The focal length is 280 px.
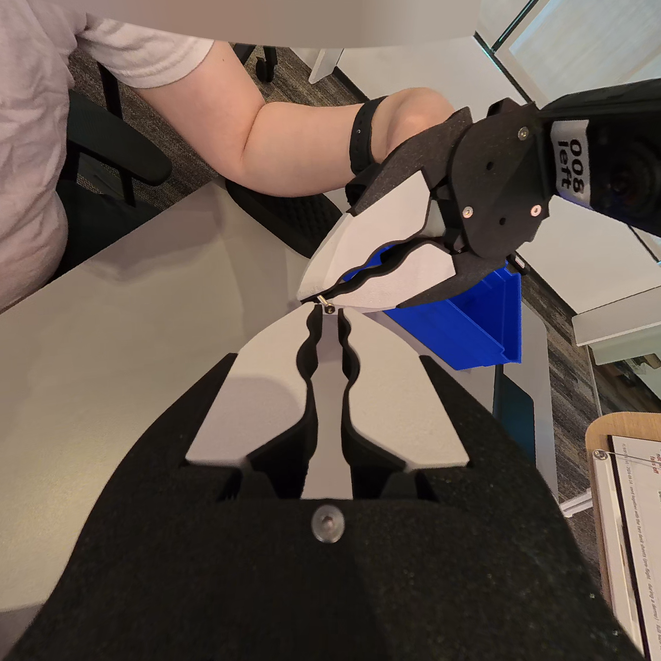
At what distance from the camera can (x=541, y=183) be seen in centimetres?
15.0

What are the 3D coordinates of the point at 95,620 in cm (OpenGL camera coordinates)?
(-3.2, -4.0, -3.8)

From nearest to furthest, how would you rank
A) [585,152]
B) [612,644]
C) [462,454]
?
1. [612,644]
2. [462,454]
3. [585,152]

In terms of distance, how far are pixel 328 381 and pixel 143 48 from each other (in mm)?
365

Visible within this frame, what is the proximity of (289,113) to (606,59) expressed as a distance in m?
2.791

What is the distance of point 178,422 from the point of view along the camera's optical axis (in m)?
0.070

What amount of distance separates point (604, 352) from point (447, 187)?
152.38 inches

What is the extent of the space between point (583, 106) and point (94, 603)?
0.687 ft

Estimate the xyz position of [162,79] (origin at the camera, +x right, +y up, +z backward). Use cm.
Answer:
(-15.9, 23.8, -26.3)

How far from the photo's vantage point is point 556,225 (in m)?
2.476

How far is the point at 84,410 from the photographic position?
22.6 centimetres

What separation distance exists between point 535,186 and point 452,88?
274.7 centimetres

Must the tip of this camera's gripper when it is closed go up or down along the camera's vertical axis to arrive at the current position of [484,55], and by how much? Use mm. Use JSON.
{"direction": "up", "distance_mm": 1900}

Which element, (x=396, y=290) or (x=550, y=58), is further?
(x=550, y=58)

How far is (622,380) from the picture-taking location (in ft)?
10.104

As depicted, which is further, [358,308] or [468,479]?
[358,308]

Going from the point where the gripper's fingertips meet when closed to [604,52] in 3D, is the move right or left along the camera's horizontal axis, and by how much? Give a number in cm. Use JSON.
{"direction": "right", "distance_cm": 174.1}

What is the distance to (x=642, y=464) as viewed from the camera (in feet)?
1.037

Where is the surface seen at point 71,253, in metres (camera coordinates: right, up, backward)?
(-0.366, 0.109, -0.391)

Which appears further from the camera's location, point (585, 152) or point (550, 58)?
point (550, 58)

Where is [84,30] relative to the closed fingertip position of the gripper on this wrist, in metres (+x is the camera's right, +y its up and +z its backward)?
(-0.209, 0.245, -0.093)

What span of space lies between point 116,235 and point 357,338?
49.9 cm

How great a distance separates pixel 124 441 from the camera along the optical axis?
231 millimetres

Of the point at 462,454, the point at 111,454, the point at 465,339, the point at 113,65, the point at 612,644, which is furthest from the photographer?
the point at 465,339

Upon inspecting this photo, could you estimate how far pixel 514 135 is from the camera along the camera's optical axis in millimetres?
138

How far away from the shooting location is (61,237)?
336 mm

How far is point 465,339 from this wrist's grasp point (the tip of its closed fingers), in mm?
331
